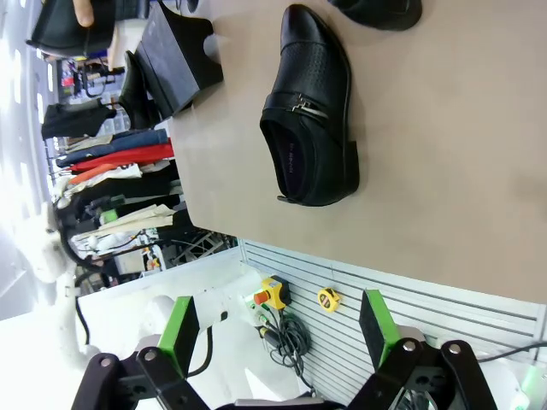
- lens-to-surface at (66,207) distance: 638 millimeters
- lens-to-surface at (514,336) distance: 351 millimeters
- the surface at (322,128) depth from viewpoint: 343 millimeters
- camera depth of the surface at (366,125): 359 millimeters
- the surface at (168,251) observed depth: 3635 millimeters
